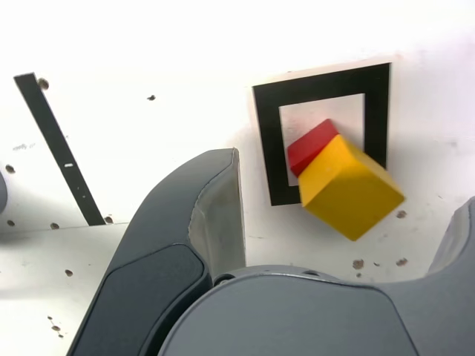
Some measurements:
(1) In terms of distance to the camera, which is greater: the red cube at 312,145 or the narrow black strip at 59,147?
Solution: The narrow black strip, it's more distant.
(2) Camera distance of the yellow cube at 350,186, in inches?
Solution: About 6.3in.
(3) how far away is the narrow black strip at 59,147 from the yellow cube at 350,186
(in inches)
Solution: My estimate is 9.7in.
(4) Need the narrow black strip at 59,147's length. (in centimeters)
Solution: I make the narrow black strip at 59,147 about 14.7cm.
